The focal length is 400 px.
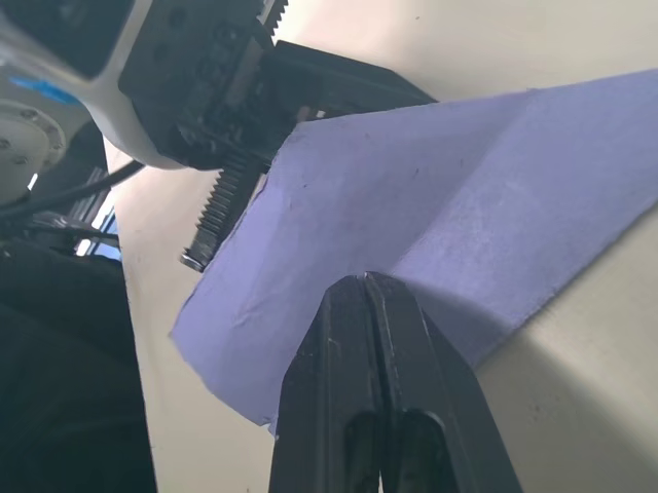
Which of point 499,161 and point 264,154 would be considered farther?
point 264,154

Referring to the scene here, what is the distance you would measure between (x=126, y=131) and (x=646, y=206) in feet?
0.413

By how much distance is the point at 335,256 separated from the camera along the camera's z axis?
112mm

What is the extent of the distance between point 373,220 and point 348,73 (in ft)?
0.139

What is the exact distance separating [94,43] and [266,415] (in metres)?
0.099

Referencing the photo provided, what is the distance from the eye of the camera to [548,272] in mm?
80

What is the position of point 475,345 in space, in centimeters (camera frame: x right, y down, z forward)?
(3.0, 2.1, 8.3)

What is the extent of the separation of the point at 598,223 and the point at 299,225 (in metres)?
0.074

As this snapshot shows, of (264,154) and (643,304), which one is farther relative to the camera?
(264,154)

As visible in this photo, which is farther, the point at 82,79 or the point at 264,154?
the point at 264,154

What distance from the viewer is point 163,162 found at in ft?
0.410

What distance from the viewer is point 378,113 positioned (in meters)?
0.105

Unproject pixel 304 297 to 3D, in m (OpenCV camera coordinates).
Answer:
(-0.007, 0.015, 0.110)

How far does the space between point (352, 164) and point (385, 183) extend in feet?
0.039

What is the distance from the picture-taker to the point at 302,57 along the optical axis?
4.77 inches

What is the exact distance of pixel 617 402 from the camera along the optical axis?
0.073 metres

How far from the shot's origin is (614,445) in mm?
72

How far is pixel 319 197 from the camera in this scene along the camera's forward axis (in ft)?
0.385

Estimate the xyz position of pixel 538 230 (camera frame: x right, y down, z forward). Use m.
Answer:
(0.043, -0.003, 0.082)

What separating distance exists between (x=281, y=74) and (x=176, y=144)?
0.039m

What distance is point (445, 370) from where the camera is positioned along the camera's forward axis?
65mm
